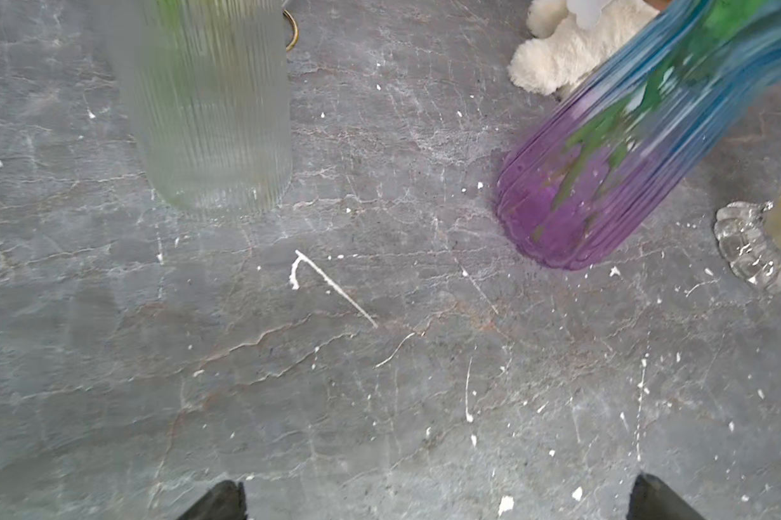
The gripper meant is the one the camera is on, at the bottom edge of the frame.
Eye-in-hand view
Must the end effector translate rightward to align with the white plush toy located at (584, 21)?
Yes.
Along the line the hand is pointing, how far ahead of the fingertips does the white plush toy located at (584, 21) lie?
Estimated 13.7 in.
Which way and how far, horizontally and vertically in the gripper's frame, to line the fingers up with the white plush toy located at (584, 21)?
It's 4.9 in to the right and 3.9 in up in the gripper's frame.
